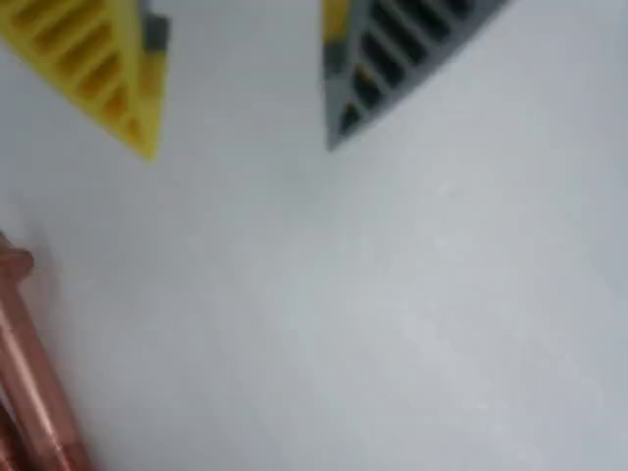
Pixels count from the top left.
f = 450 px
Guess how far the point at column 100, row 317 is from the lens.
Answer:
17.2 cm
Please identify which of the point at column 453, row 136 and the point at column 38, row 322 is nearest the camera.
Answer:
The point at column 38, row 322
How far is the point at column 619, row 321 from me, looking through this camera?
Answer:
23.8 cm
Which of the point at column 232, row 51 and the point at column 624, row 101 is at the front, depth-wise?
Answer:
The point at column 232, row 51
Using depth, how far is the point at column 38, row 322 from the point at column 619, row 321?
Answer:
27.7 cm
how far away is the point at column 41, row 106 from the camera in this shot
Answer:
16.4 cm
